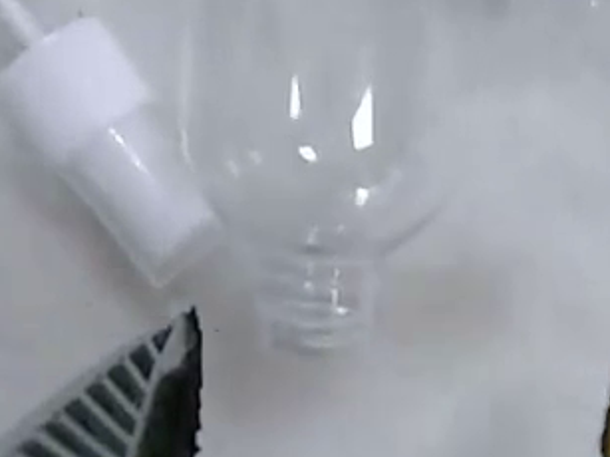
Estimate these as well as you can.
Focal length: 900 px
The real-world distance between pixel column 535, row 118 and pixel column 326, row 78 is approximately 3.6 cm.
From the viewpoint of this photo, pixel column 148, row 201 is 16.0 cm away.
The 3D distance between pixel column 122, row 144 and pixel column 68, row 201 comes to 1.9 cm.
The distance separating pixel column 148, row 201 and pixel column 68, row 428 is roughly 6.2 cm.
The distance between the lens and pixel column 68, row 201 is 17.1 cm.
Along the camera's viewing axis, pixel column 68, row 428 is 10.5 cm out.
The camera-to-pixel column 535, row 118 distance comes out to 15.0 cm.
